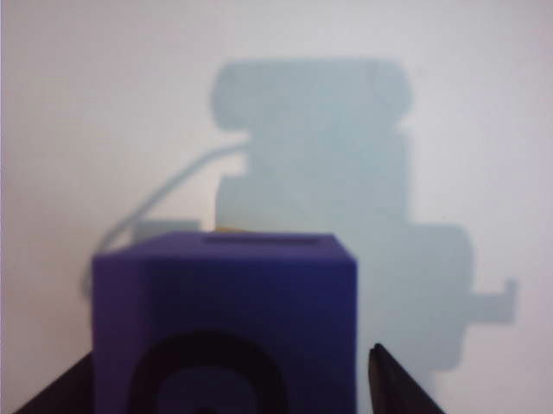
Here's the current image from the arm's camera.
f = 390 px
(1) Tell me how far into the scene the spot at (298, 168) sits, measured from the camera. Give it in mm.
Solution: 174 mm
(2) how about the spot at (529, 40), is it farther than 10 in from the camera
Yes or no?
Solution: no
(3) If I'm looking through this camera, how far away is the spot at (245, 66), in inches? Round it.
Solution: 7 in
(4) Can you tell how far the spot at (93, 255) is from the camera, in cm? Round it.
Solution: 18 cm
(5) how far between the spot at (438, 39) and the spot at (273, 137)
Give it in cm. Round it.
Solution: 8 cm
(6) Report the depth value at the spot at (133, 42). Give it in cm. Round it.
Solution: 17 cm
